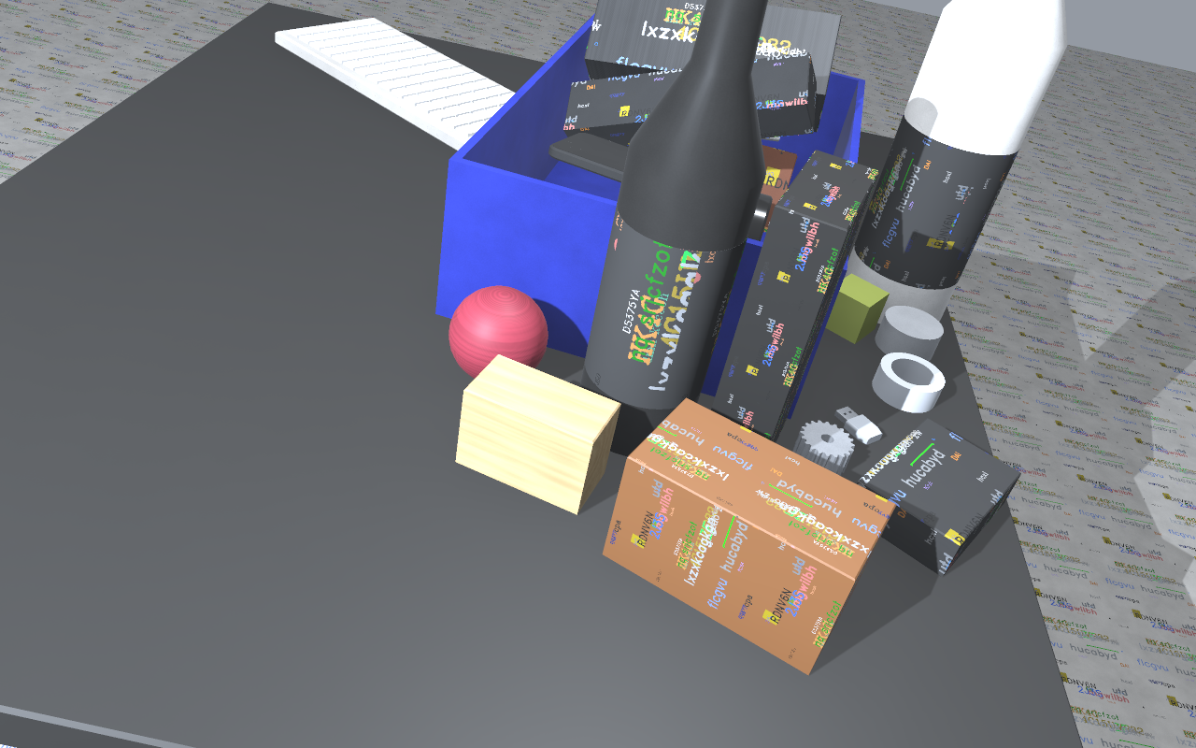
Where along the depth axis is the spot at pixel (1054, 387), counting from the camera in cm? Reply in plain English.
=> Approximately 224.5 centimetres.
depth of the USB stick at (859, 425) relative to the spot at pixel (780, 553), how much more
(Unit: cm) Reply in plain English.
=> The USB stick at (859, 425) is farther by 19.3 centimetres.
Estimate how far the USB stick at (859, 425) lies from the box at (792, 291) in the physical scene. (Unit: cm) Reply in plain English.
=> I get 18.7 centimetres.
Could you estimate how far the box at (792, 291) is from the camera in cm? Reply in plain English.
=> Roughly 51.0 centimetres.
From where the camera stands, is the gear at (825, 446) or the spot at pixel (958, 706) closer? Reply in plain English.
=> The spot at pixel (958, 706), it seems.
Can you measure the spot at pixel (1054, 387) to the gear at (825, 446) in cm? Reply in plain English.
=> I get 186.3 centimetres.
Which one is farther, camera-wise: the spot at pixel (475, 147) or the spot at pixel (568, 32)? Reply in plain English.
=> The spot at pixel (568, 32), it's more distant.
The spot at pixel (958, 706) is how far from the spot at pixel (760, 588) in cm? Reply in plain English.
=> ~12.1 centimetres
